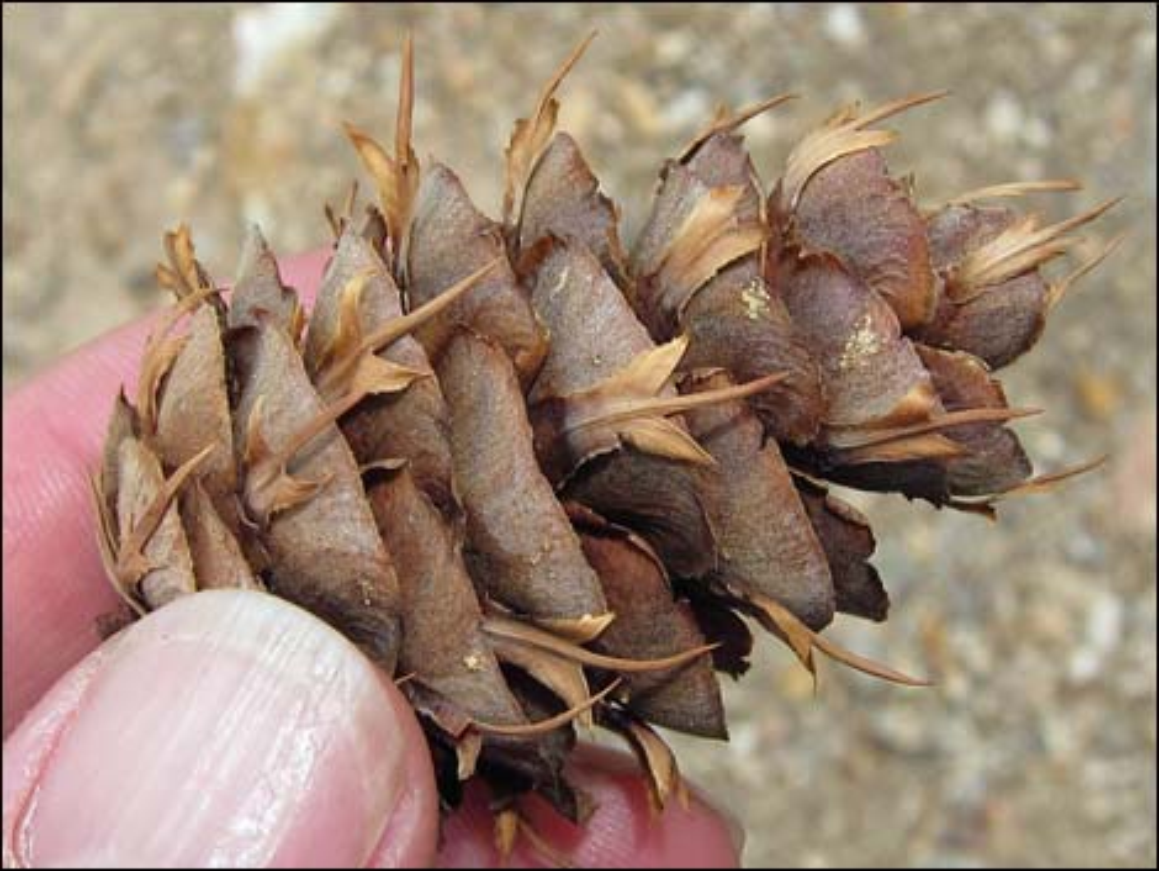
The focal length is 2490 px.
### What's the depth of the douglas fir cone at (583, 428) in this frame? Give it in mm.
139 millimeters

